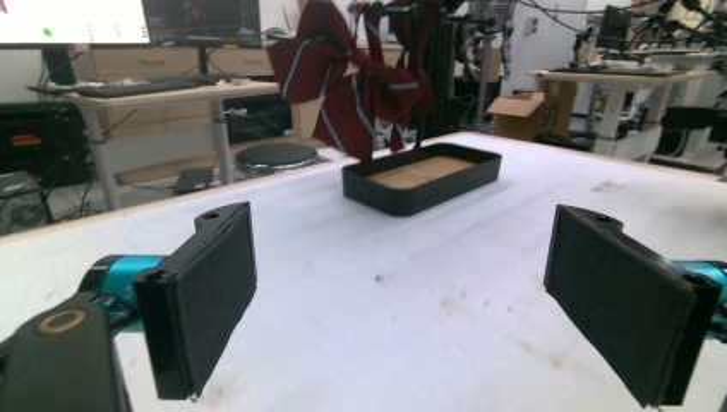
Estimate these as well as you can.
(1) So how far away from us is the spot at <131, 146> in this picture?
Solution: In this image, the depth of the spot at <131, 146> is roughly 163.0 centimeters.
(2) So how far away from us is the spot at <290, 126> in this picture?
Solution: In this image, the depth of the spot at <290, 126> is roughly 301.2 centimeters.
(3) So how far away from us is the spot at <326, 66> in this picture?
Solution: In this image, the depth of the spot at <326, 66> is roughly 34.2 centimeters.
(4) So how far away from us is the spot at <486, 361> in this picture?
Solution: In this image, the depth of the spot at <486, 361> is roughly 19.7 centimeters.
